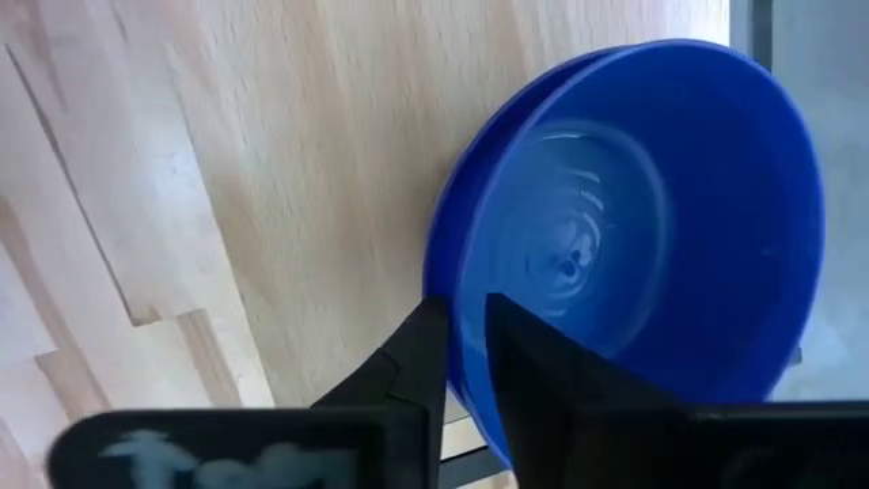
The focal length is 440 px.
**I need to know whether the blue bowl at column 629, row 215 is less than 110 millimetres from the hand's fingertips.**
yes

